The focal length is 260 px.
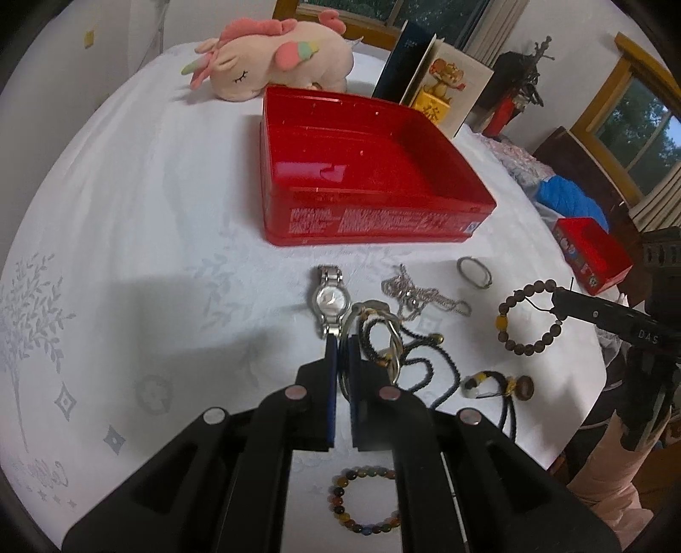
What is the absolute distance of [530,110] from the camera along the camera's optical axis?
1711 mm

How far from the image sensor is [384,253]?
25.9 centimetres

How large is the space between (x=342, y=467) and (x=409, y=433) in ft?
0.425

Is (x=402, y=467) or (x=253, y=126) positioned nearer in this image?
(x=402, y=467)

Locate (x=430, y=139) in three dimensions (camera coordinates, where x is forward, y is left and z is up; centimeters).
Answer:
(34.1, -13.6, 21.4)

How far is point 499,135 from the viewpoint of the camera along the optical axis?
195.8 cm

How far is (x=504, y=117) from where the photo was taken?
5.639 ft

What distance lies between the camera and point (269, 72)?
317mm

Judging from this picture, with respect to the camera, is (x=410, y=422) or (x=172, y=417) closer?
(x=410, y=422)

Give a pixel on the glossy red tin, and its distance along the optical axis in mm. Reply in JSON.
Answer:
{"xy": [362, 222], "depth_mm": 226}

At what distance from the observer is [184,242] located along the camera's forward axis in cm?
20.4

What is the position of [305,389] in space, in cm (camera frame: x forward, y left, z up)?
(8.1, 1.2, -3.6)

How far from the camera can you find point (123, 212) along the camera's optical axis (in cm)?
19.9

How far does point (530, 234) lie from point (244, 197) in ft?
1.556

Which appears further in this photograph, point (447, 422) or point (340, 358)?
point (340, 358)

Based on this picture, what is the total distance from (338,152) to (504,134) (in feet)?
9.207

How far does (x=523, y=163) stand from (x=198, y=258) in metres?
2.439

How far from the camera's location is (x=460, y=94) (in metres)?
0.391
